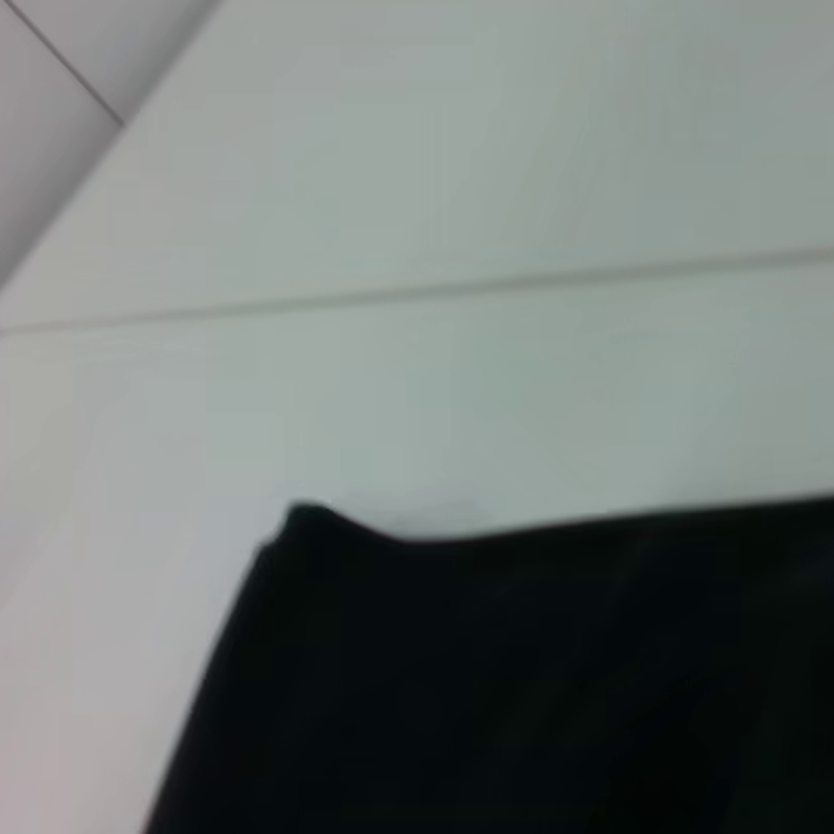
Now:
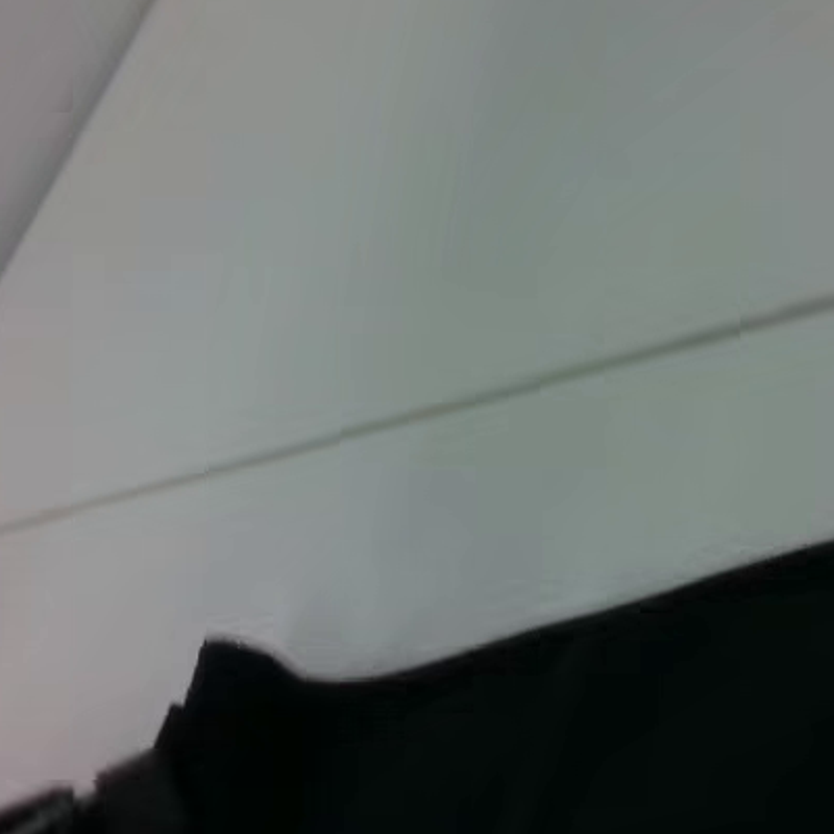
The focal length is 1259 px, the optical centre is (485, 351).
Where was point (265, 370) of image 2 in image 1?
[438, 211]
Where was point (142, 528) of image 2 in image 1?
[291, 344]
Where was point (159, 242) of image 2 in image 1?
[336, 71]
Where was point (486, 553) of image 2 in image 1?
[665, 424]
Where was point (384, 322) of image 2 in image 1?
[575, 181]
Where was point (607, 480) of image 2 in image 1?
[812, 373]
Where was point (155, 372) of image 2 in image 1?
[319, 196]
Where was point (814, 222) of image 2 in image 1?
out of view
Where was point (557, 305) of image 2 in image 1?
[775, 190]
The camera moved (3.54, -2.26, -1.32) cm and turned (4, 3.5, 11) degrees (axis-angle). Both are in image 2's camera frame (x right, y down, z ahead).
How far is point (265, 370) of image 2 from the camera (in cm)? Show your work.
In image 1: (438, 211)
Lens distortion: small
Without the rotation = (438, 211) rotated by (-4, -3.5, -11) degrees = (344, 317)
Parallax in x = 344 - 265 = 79 px
Pixels from centre = 344 - 485 = -141 px
Depth = (focal length · move right - pixels from centre · move ahead) / parallax = (1259 · 3.54 - (-141) · (-1.32)) / 79 = (4456.86 - 186.12) / 79 = 4270.74 / 79 = 54.1 cm
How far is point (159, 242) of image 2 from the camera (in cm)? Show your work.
In image 1: (336, 71)
Lens distortion: small
Without the rotation = (336, 71) rotated by (-4, -3.5, -11) degrees = (218, 200)
Parallax in x = 218 - 159 = 59 px
Pixels from centre = 218 - 485 = -267 px
Depth = (focal length · move right - pixels from centre · move ahead) / parallax = (1259 · 3.54 - (-267) · (-1.32)) / 59 = (4456.86 - 352.44) / 59 = 4104.42 / 59 = 69.6 cm
